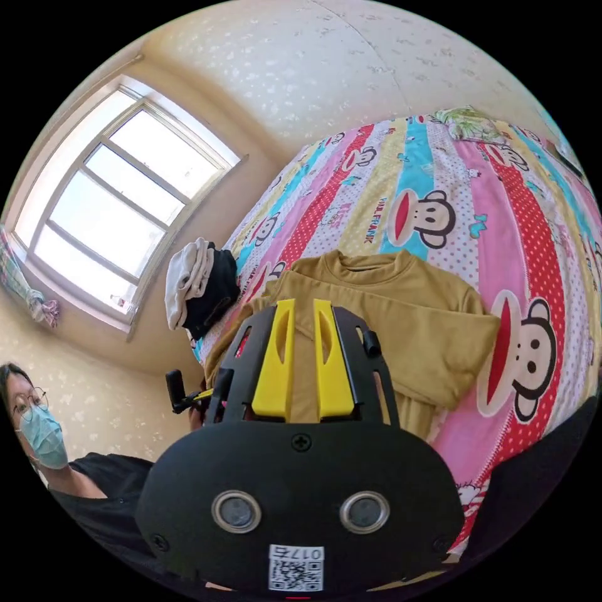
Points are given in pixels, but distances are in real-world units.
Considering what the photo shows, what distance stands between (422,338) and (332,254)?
0.794 ft

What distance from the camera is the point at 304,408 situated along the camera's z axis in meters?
0.267

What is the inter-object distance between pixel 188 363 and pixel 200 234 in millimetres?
1034

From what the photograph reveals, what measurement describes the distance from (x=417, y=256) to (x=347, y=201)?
0.283 m

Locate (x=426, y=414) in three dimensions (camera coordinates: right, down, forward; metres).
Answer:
(0.167, 0.141, 0.167)

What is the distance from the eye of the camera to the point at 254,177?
120.5cm

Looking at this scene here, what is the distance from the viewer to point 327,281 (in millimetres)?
354

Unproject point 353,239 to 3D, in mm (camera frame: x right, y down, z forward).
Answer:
(128, -156, 381)

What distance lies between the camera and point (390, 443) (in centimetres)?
4.1

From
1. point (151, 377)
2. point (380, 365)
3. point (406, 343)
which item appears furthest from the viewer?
point (151, 377)

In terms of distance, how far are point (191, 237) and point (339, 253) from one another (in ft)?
3.957

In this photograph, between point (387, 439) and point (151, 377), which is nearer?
point (387, 439)

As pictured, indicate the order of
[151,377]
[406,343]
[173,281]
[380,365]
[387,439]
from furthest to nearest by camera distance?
[151,377] > [173,281] > [406,343] > [380,365] > [387,439]

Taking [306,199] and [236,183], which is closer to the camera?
[306,199]

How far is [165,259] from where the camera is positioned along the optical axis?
1.020 metres

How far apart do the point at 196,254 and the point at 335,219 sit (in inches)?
18.13

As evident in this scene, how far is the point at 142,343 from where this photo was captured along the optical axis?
991mm

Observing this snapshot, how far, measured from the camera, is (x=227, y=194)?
3.750 feet

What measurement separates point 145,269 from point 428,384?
5.143 feet

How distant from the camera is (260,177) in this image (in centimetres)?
122.8

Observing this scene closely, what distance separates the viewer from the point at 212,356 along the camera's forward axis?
1.538ft

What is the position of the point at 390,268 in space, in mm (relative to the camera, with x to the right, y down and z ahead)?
(160, -66, 279)

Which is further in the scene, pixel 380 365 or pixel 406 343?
pixel 406 343
